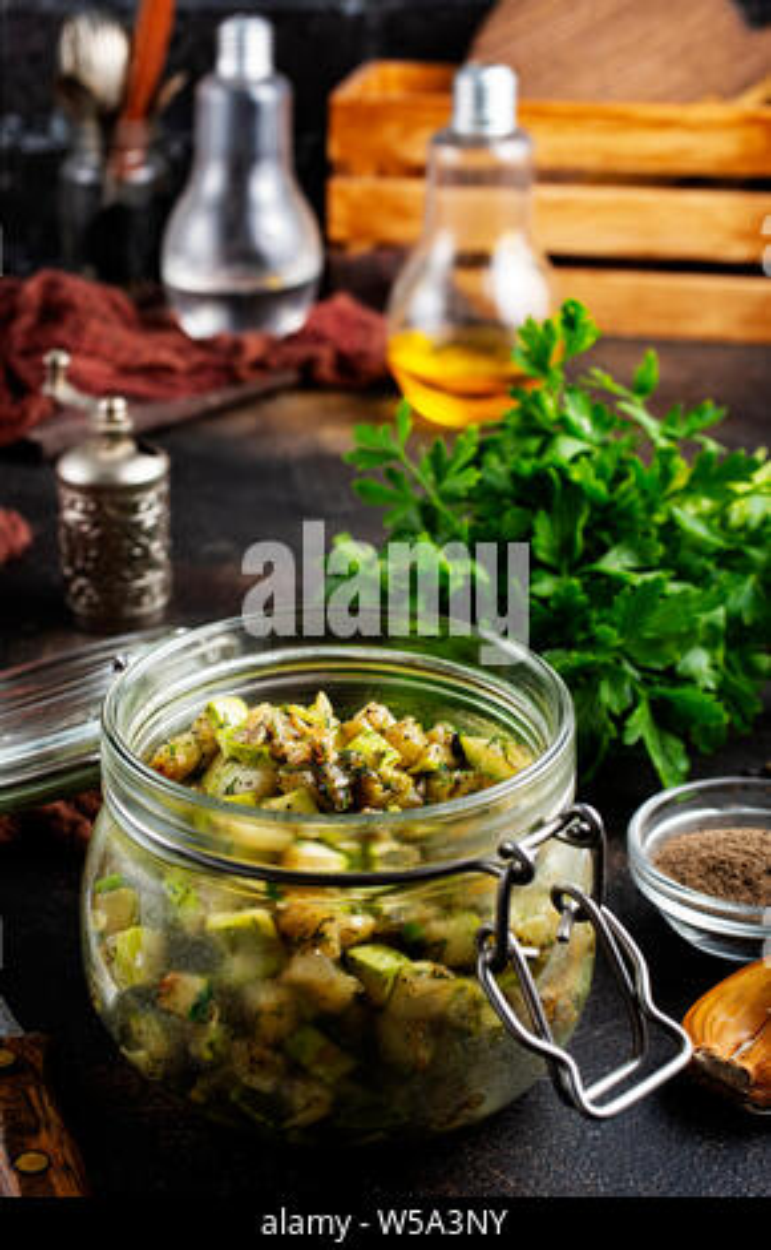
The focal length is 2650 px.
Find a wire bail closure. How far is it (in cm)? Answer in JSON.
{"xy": [615, 953], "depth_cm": 57.7}
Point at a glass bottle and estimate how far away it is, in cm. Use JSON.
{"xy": [469, 261], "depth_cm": 112.4}
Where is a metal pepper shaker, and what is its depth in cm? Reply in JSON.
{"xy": [115, 525], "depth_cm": 91.2}
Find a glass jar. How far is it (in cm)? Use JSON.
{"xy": [296, 942], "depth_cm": 58.5}
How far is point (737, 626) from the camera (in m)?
0.800
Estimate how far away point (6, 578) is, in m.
0.957
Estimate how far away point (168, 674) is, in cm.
66.0
